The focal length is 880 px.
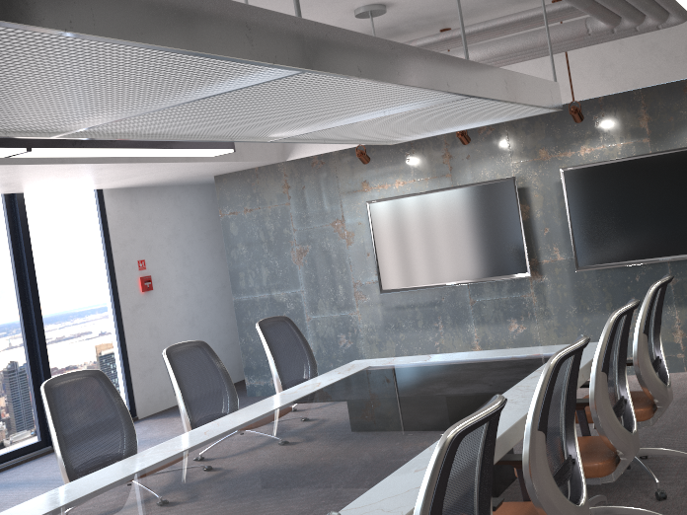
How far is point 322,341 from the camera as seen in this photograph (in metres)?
9.51

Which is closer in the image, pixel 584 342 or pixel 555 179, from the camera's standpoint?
pixel 584 342

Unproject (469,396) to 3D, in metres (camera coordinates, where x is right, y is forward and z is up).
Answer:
(0.66, 4.57, -0.72)

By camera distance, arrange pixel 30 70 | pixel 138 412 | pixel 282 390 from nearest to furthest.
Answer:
pixel 30 70
pixel 282 390
pixel 138 412

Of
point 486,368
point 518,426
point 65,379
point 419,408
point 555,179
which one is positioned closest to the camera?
point 518,426

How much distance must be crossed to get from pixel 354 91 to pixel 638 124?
450cm

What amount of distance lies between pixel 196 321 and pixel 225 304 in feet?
1.95

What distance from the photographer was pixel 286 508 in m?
3.20

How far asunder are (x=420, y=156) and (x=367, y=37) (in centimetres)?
516

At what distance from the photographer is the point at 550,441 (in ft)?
11.2

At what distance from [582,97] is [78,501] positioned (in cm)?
576

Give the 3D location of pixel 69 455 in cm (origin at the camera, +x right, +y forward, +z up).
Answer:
(-140, 463, -101)

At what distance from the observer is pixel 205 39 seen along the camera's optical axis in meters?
2.66

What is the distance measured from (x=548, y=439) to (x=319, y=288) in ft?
20.2

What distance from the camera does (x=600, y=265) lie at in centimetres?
777

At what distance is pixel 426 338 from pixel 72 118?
582cm

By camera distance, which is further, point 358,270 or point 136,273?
point 136,273

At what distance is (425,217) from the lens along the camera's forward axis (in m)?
8.60

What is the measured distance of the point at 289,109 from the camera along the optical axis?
4170 mm

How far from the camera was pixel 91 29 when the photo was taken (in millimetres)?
2259

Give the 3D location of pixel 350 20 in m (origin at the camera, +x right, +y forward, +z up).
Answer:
(0.06, 6.90, 1.89)

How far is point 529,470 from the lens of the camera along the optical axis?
3146 mm

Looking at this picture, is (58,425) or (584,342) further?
(58,425)
